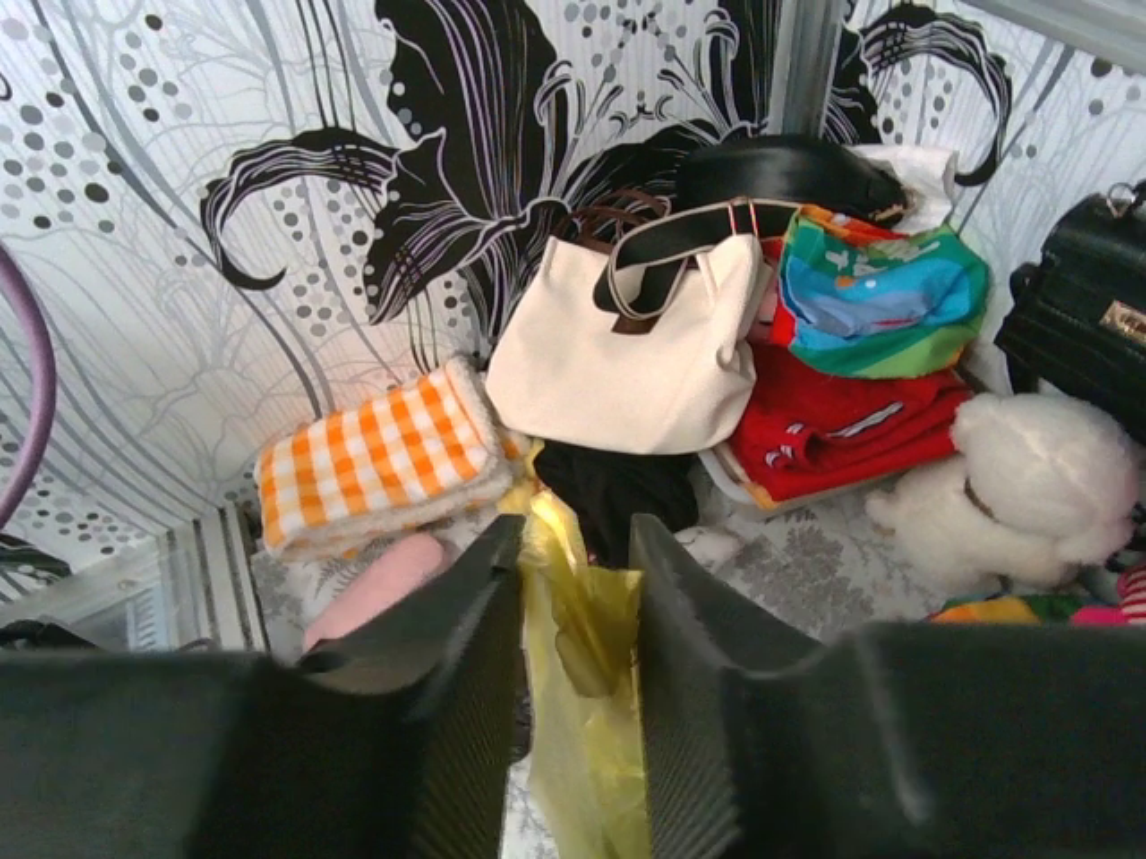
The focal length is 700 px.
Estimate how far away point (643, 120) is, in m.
0.714
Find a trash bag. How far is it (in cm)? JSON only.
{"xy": [582, 618], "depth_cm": 12.7}
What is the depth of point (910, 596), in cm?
65.2
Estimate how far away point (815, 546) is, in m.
0.697
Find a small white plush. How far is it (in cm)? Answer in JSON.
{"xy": [1032, 501], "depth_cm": 51.2}
